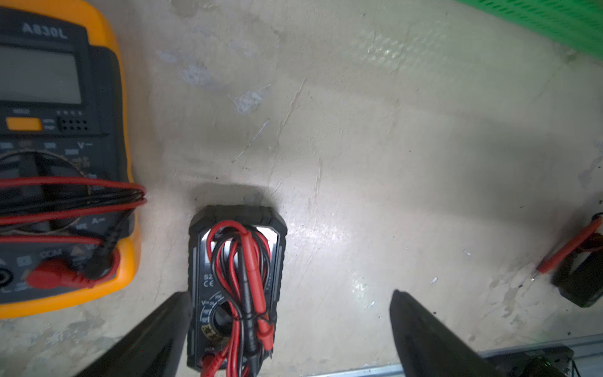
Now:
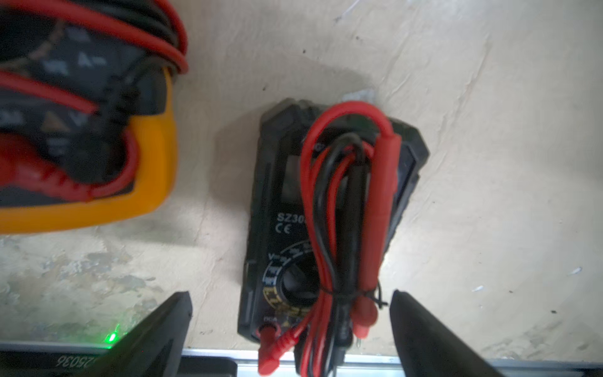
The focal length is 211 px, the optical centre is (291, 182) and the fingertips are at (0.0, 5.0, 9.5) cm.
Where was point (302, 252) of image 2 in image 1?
[223, 297]
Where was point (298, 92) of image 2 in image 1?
[216, 199]
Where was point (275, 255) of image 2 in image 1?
[206, 301]
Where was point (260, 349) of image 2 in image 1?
[202, 372]
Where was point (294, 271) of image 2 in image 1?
[220, 311]
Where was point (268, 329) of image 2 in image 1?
[208, 357]
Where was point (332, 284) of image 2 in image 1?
[238, 314]
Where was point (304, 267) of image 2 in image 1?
[226, 307]
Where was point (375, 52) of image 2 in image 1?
[258, 173]
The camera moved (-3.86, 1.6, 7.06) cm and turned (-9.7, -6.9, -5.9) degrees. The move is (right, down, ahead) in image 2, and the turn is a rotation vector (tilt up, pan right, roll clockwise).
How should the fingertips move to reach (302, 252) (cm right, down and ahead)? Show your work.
In image 1: (223, 297)
Lens distortion: small
Corrected for the turn = (223, 297) rotated by (9.7, 6.9, 5.9) degrees = (245, 246)
Shift in x = 245 - 302 = -57 px
Pixels from centre = 245 - 291 = -46 px
Depth = (focal length · move right - pixels from centre · move ahead) / shift = (211 · (-3.86) - (-46) · 7.06) / (-57) = (-814.46 - (-324.76)) / (-57) = -489.7 / (-57) = 8.6 cm
Right of the camera ≈ 0.4 cm
Down from the camera ≈ 2.6 cm
Offset = (right, down, depth) - fingertips = (0.4, 2.6, 8.6) - (0.0, 5.0, 9.5) = (0.4, -2.4, -0.9) cm
Would the fingertips close on that exact spot? no
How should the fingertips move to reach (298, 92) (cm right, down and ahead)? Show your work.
In image 1: (216, 199)
Lens distortion: small, but non-square pixels can throw off triangulation
Estimated depth ≈ 9.1 cm
Right of the camera ≈ 0.3 cm
Down from the camera ≈ -3.6 cm
Offset = (right, down, depth) - fingertips = (0.3, -3.6, 9.1) - (0.0, 5.0, 9.5) = (0.3, -8.6, -0.4) cm
Would the fingertips close on that exact spot? no
